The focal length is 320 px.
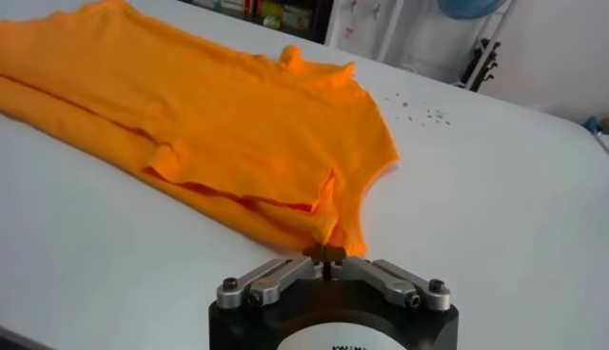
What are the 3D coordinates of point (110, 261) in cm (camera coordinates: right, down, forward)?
(-14.3, 6.0, 22.6)

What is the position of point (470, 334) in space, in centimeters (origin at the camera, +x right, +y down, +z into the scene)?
(12.4, 11.9, 23.8)

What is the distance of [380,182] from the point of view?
35.0cm

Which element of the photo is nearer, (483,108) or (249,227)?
(249,227)

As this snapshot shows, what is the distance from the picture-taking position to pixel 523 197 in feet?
1.254

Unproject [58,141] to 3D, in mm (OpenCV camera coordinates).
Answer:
(-241, -36, 301)

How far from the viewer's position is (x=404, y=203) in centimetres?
33.2

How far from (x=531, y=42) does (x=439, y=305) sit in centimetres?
197.2

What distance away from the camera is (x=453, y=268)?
28.1 centimetres

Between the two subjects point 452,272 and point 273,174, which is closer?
point 452,272

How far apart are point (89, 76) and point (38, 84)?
2.06 inches

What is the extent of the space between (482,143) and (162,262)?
1.470 ft

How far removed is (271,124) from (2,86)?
29.2 centimetres

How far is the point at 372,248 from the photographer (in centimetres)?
28.0

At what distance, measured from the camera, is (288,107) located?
42.5 cm

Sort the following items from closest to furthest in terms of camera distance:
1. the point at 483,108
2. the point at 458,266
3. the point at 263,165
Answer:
the point at 458,266, the point at 263,165, the point at 483,108

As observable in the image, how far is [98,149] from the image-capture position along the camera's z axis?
0.299m

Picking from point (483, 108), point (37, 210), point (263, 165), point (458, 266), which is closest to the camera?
point (37, 210)

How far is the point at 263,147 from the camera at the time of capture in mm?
350

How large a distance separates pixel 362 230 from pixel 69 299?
0.225 meters

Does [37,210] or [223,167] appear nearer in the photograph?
[37,210]

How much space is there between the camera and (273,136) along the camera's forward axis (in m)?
0.370

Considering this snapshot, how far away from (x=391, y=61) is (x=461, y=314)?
180.0cm
